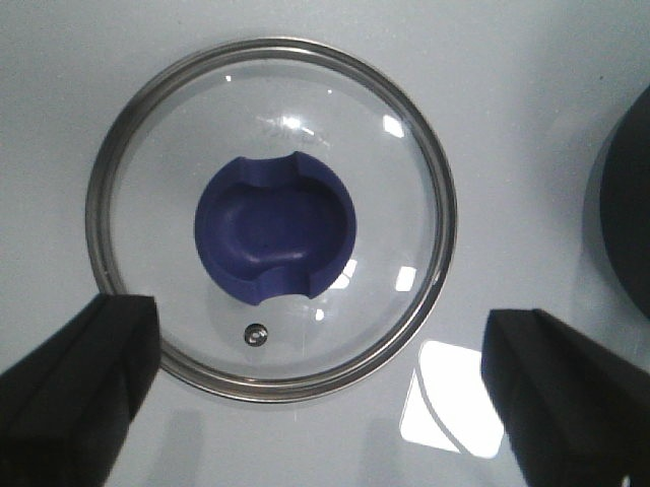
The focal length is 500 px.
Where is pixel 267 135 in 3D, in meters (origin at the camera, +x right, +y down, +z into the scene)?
(-0.027, -0.041, 0.236)

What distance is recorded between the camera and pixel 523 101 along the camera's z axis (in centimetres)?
24.6

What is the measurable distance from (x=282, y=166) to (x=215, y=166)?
6.2 cm

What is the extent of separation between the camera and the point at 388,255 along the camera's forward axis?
24.4cm

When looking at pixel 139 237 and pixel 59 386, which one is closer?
pixel 59 386

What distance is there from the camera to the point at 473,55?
244 mm

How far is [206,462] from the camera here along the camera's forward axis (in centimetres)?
24.0

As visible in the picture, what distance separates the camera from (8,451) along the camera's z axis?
6.8 centimetres

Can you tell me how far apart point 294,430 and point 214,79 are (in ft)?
0.560

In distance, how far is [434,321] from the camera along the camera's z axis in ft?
0.810

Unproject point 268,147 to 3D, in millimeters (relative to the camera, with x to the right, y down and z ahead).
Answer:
(-27, -36, 237)

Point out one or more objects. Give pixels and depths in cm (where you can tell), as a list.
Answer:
- glass lid (153, 203)
- purple-blue knob (277, 228): 19.2 cm

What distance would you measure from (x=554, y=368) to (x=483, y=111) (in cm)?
18.1

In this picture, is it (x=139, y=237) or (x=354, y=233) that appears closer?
(x=354, y=233)

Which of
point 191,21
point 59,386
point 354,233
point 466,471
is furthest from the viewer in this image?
point 466,471

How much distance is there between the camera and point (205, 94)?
9.17 inches

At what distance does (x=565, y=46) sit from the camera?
0.809 feet

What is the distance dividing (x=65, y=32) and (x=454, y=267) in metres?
0.210
